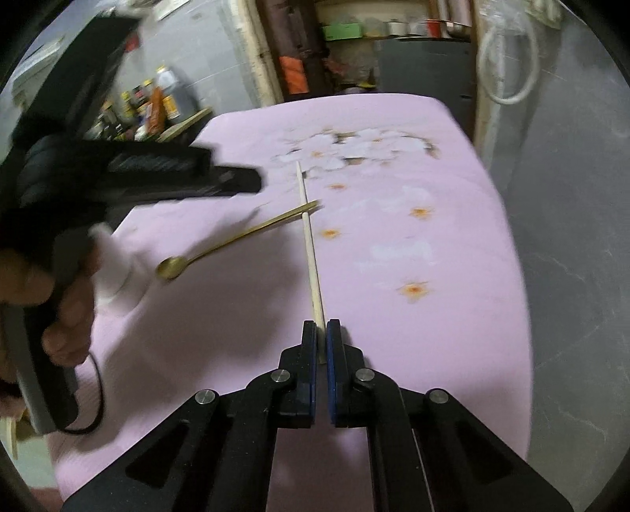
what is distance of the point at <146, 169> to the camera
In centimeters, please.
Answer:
6.0 cm
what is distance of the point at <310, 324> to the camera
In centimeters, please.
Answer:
11.5 cm
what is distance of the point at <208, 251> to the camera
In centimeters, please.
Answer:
18.2 cm
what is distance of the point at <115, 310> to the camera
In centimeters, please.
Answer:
16.1 cm
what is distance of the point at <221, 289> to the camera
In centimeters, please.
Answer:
15.7 cm
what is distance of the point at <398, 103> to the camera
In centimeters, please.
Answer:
31.8 cm
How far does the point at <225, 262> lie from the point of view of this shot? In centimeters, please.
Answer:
17.3 cm
